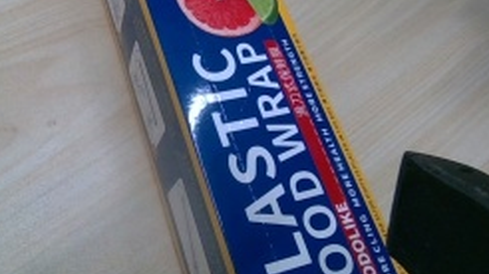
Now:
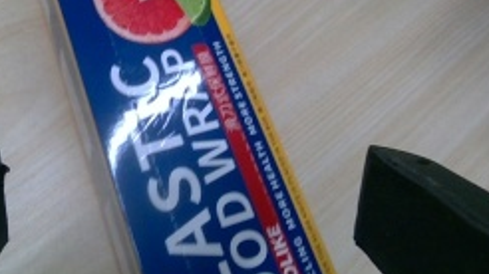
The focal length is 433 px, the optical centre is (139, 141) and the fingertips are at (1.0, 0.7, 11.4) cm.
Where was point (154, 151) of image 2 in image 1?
[232, 130]
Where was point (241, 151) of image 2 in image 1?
[310, 135]
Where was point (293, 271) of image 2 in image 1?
[360, 244]
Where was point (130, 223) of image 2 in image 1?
[213, 192]
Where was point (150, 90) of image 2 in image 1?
[228, 77]
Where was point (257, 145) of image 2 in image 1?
[323, 131]
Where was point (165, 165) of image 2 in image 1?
[243, 143]
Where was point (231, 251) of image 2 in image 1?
[304, 222]
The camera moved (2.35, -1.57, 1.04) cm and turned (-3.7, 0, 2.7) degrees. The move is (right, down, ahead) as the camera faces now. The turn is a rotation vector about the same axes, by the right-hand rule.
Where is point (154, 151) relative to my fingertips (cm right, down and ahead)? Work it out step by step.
Same point in image 1: (232, 130)
Lens distortion: small
Corrected for the turn = (232, 130) rotated by (3.7, 0, -2.7) degrees = (231, 98)
Parallax in x = 231 − 154 = 77 px
Pixels from centre = 231 − 139 = 92 px
Depth = (focal length × move right − pixels from centre × move ahead) ÷ parallax = (433 × 2.35 − 92 × 1.04) ÷ 77 = (1017.55 − 95.68) ÷ 77 = 921.87 ÷ 77 = 12.0 cm
Right of the camera = (x − centre x) × depth ÷ focal length = (154 − 139) × 12.0 ÷ 433 = 0.4 cm
Down from the camera = (y − centre y) × depth ÷ focal length = (151 − 141) × 12.0 ÷ 433 = 0.3 cm
From the fingertips = (right, down, depth) − fingertips = (0.4, 0.3, 12.0) − (1.0, 0.7, 11.4) = (-0.6, -0.4, 0.6) cm
Between the fingers? maybe
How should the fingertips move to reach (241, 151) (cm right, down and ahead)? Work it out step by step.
Same point in image 1: (310, 135)
Lens distortion: small
Corrected for the turn = (310, 135) rotated by (3.7, 0, -2.7) degrees = (309, 99)
Parallax in x = 309 − 241 = 68 px
Pixels from centre = 309 − 139 = 170 px
Depth = (focal length × move right − pixels from centre × move ahead) ÷ parallax = (433 × 2.35 − 170 × 1.04) ÷ 68 = (1017.55 − 176.8) ÷ 68 = 840.75 ÷ 68 = 12.4 cm
Right of the camera = (x − centre x) × depth ÷ focal length = (241 − 139) × 12.4 ÷ 433 = 2.9 cm
Down from the camera = (y − centre y) × depth ÷ focal length = (151 − 141) × 12.4 ÷ 433 = 0.3 cm
From the fingertips = (right, down, depth) − fingertips = (2.9, 0.3, 12.4) − (1.0, 0.7, 11.4) = (1.9, -0.4, 1.0) cm
Between the fingers? maybe
